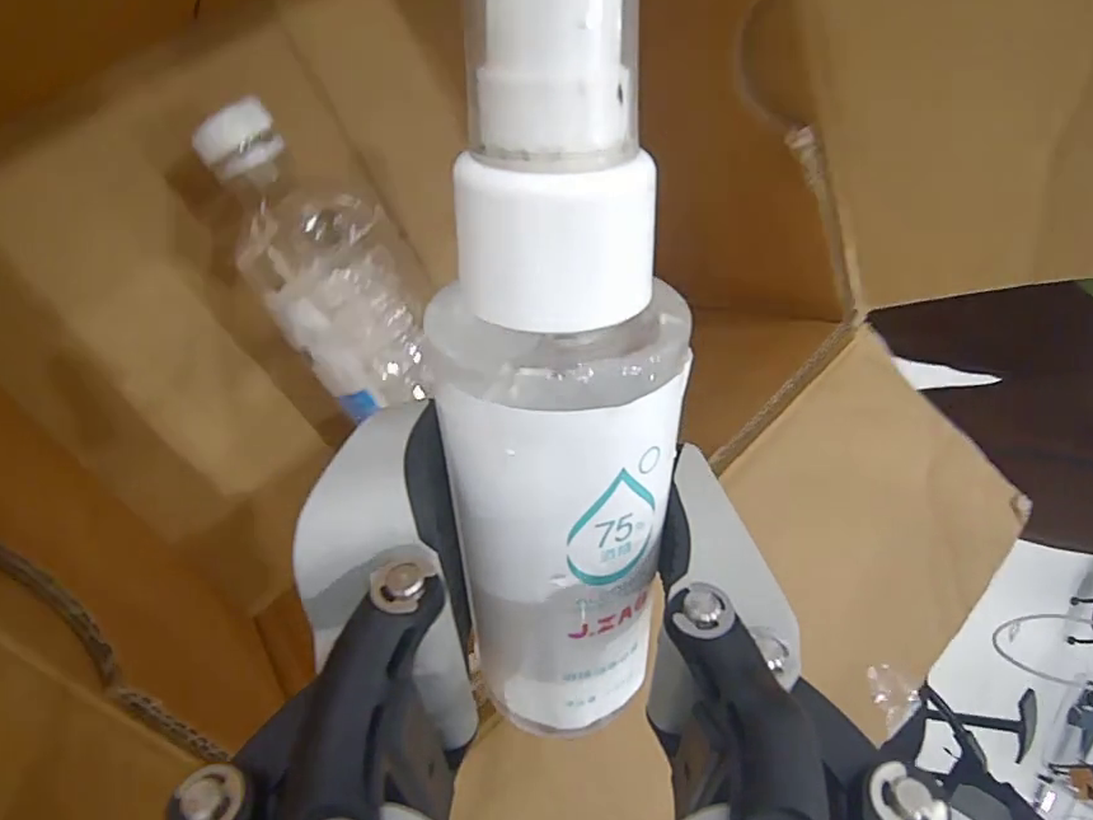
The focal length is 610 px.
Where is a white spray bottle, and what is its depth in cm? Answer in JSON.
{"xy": [561, 356], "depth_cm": 8.8}
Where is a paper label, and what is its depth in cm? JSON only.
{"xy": [561, 496], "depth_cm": 9.7}
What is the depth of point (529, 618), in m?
0.114
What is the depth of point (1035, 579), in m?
3.264
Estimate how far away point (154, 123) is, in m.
0.234
